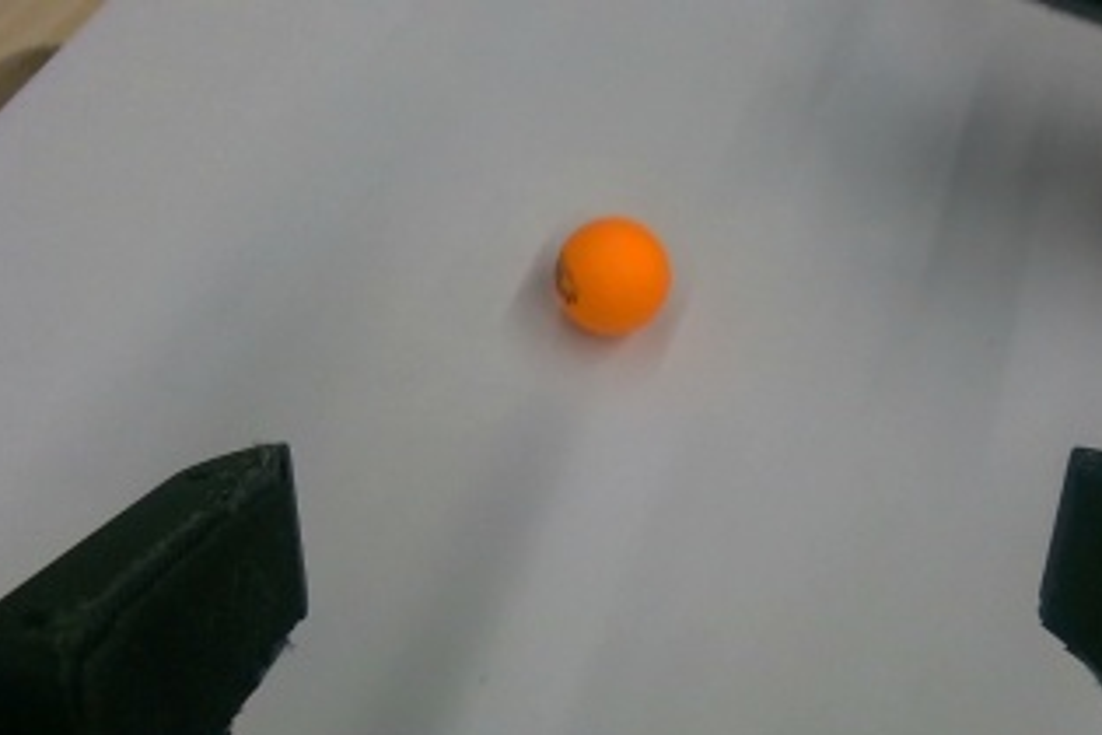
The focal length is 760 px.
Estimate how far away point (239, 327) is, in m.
0.27
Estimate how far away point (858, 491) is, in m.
0.27
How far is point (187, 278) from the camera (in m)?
0.27
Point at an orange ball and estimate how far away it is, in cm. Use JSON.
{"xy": [613, 274], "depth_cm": 25.1}
